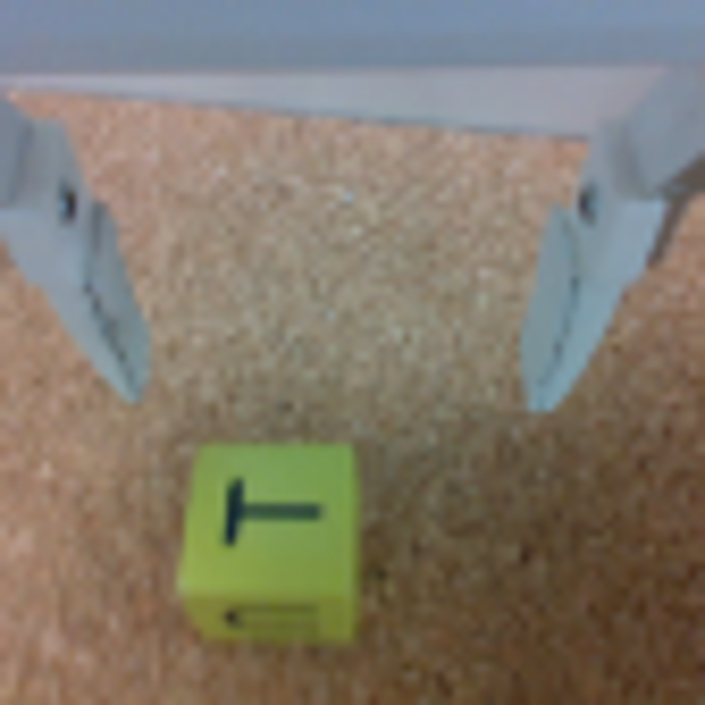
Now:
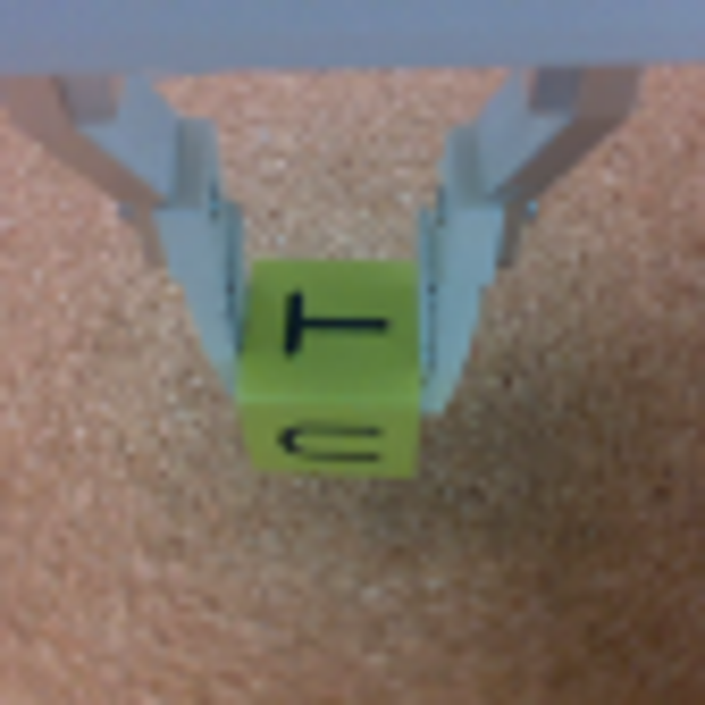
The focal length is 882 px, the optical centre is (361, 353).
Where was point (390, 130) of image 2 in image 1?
[488, 218]
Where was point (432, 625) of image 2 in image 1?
out of view
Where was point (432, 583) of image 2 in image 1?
out of view
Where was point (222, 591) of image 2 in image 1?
out of view
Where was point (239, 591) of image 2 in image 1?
out of view
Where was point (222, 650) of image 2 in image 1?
out of view
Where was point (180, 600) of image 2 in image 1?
out of view
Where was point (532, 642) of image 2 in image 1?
out of view
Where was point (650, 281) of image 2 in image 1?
out of view
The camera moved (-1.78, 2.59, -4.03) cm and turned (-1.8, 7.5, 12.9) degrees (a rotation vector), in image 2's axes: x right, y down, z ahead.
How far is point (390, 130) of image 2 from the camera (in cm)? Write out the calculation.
In image 1: (488, 218)
Lens distortion: small
Corrected for the turn = (488, 218) rotated by (1.8, -7.5, -12.9) degrees = (337, 179)
Disparity in x = 337 − 390 = -53 px
Pixels from centre = 337 − 361 = -24 px
Depth = (focal length × move right − pixels from centre × move ahead) ÷ disparity = (882 × (-1.78) − (-24) × (-4.03)) ÷ (-53) = (-1569.96 − 96.72) ÷ (-53) = -1666.68 ÷ (-53) = 31.4 cm
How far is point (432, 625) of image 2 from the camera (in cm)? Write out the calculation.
In image 1: out of view, so can't triangulate
Estimated depth ≈ 22.0 cm
